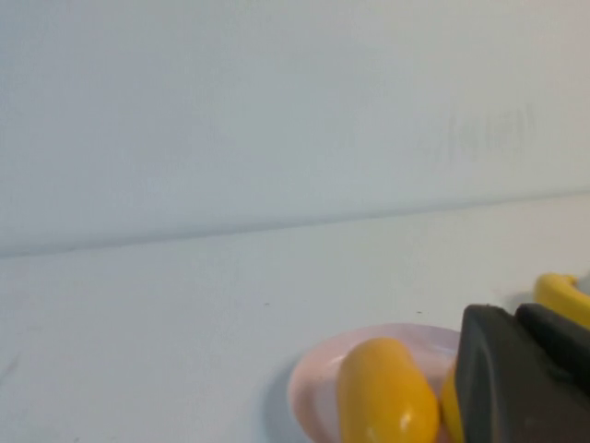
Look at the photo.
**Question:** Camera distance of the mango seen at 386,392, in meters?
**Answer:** 0.345 m.

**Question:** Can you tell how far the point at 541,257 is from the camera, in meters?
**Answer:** 0.651 m.

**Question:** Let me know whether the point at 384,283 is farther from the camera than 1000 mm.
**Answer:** No.

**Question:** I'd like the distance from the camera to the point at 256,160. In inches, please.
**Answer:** 30.3 in.

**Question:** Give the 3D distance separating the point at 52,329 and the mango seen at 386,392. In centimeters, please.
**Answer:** 36.9 cm.

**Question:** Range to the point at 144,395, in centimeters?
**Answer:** 45.2 cm.

